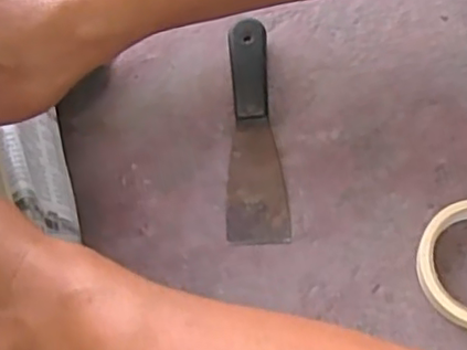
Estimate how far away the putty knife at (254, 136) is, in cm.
56.9
